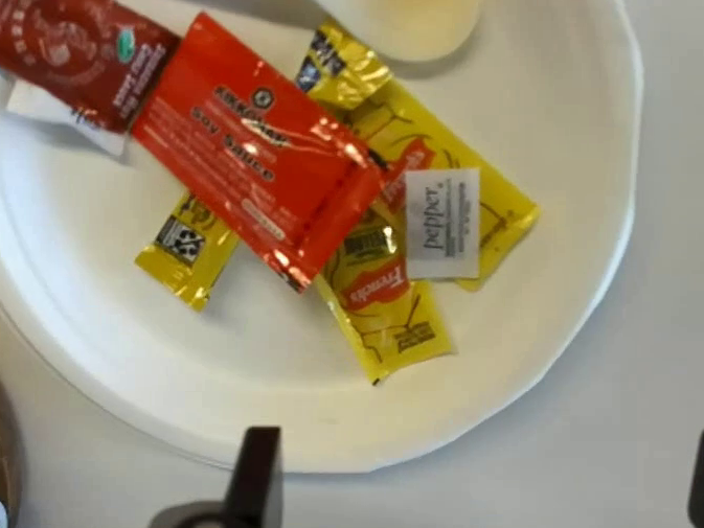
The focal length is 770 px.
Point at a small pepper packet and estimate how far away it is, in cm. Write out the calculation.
Position in the image: (444, 222)
Opposite edges: (441, 170), (443, 279)
Apparent size = √((443 − 441)² + (279 − 170)²) = 109 px
Actual size ≈ 3.7 cm
Depth = focal length × actual size / apparent size = 770 × 3.7 / 109 = 26.1 cm
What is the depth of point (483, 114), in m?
0.250
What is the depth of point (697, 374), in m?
0.286
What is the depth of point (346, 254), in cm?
26.5
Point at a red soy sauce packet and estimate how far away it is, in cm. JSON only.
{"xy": [257, 152], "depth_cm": 23.6}
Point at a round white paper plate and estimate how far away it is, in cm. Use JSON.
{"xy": [566, 125], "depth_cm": 24.5}
